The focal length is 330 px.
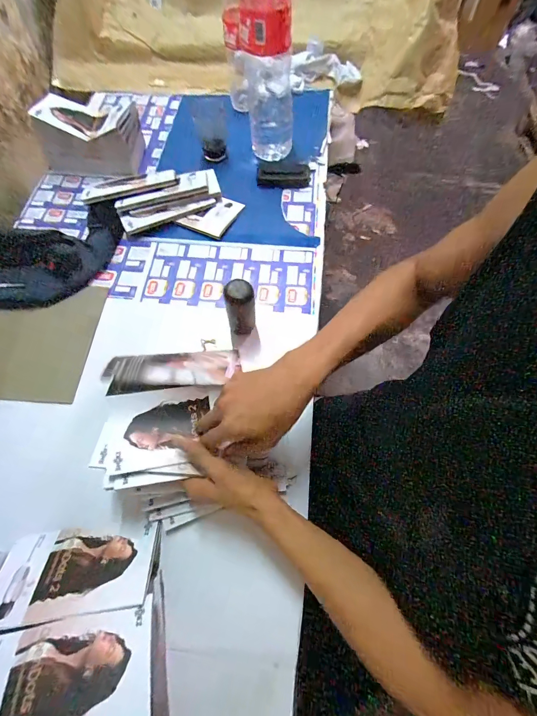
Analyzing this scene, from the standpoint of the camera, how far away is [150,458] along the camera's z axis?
0.381m

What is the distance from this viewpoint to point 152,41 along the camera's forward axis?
82.5 centimetres

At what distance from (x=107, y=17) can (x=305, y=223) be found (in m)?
0.751

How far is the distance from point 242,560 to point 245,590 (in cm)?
3.0

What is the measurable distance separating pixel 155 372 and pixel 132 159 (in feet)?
1.721

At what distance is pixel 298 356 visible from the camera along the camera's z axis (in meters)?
0.359

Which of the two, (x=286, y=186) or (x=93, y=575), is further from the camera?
(x=286, y=186)

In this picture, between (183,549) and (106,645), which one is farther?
(183,549)

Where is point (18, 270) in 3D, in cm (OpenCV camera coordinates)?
(-41.7, -14.6, 55.3)

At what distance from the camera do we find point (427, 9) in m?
0.721

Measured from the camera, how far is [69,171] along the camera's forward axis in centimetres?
69.1

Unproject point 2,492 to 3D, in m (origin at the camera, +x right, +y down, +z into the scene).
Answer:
(-0.361, 0.182, 0.450)

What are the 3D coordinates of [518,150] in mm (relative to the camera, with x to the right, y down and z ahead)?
(1511, -1252, 2003)

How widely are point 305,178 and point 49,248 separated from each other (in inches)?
19.48

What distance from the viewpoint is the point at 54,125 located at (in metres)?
0.626

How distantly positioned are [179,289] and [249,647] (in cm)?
50.3

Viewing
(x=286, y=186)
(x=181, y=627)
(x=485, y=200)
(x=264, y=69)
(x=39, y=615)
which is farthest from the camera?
(x=485, y=200)

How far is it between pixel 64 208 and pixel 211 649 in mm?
767

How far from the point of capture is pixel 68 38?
788 mm

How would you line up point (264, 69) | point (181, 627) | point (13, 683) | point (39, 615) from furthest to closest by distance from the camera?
point (264, 69)
point (181, 627)
point (39, 615)
point (13, 683)

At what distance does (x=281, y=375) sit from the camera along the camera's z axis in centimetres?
34.4

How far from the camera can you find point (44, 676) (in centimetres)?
29.5

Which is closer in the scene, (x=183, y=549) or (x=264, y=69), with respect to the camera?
(x=183, y=549)
